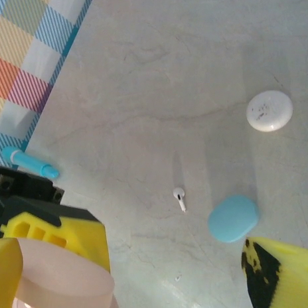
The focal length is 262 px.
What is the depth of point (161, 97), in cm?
43.6
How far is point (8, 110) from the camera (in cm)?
67.7
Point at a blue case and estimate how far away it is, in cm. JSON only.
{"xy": [233, 218], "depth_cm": 29.1}
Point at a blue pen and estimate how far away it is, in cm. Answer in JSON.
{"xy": [30, 163], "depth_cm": 59.5}
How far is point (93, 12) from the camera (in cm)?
64.6
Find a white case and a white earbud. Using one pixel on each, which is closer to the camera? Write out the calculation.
White case: at (269, 111), depth ≈ 29.9 cm
White earbud: at (180, 198), depth ≈ 35.5 cm
Depths: 29.9 < 35.5
Answer: white case
